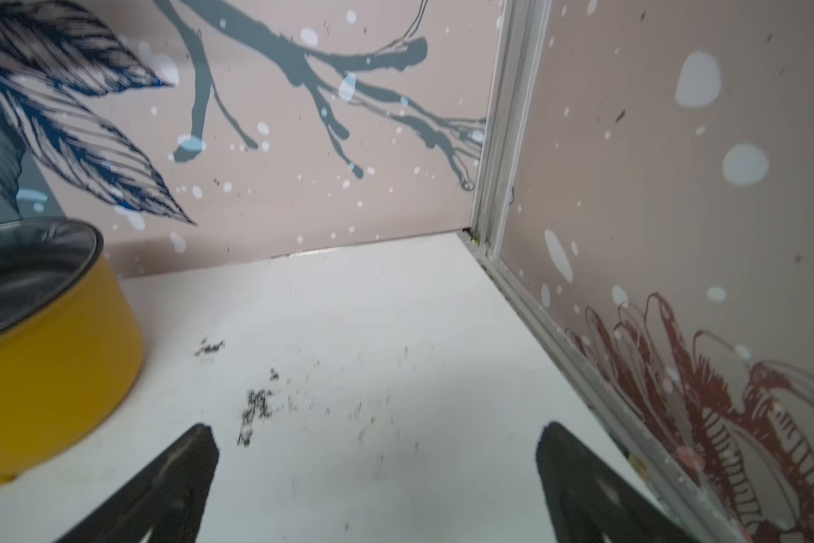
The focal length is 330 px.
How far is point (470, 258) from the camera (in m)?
0.47
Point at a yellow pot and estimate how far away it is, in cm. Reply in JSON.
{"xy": [13, 369], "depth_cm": 20.8}
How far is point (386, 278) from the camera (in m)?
0.43
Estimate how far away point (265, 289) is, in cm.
41.3
